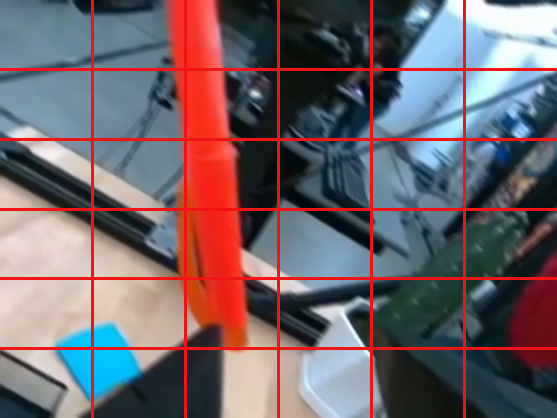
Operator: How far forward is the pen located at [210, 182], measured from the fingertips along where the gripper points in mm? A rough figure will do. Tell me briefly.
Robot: Looks like 9 millimeters.
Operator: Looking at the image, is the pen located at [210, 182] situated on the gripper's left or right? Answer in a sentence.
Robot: I'm going with left.
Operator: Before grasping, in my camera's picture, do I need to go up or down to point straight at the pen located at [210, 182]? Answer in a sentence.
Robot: Move up in the image.
